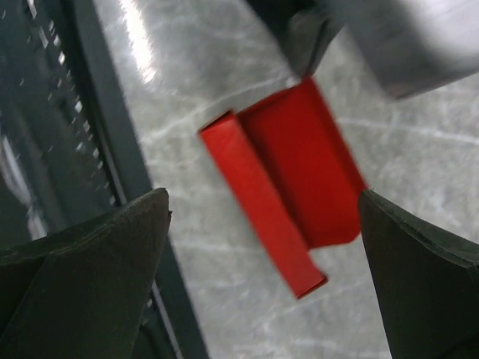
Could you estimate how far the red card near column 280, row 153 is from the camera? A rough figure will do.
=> 26 cm
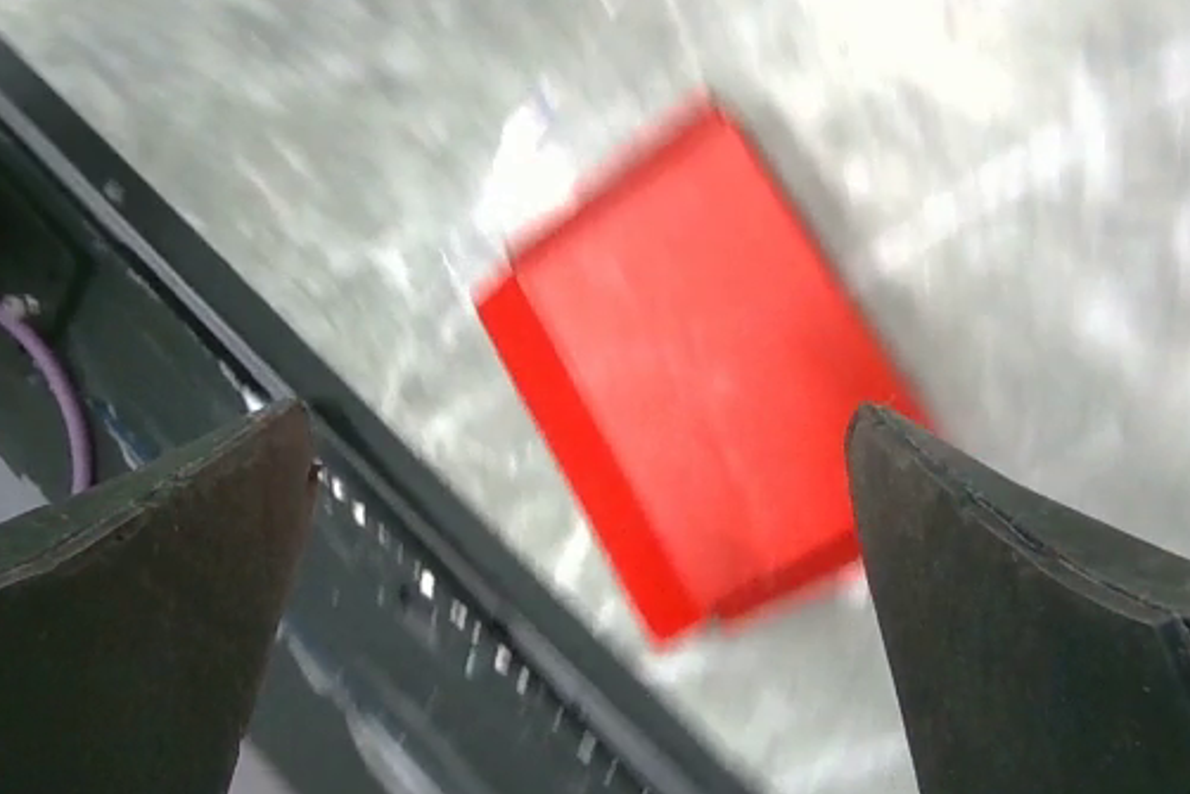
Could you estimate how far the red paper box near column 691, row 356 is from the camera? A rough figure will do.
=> 27 cm
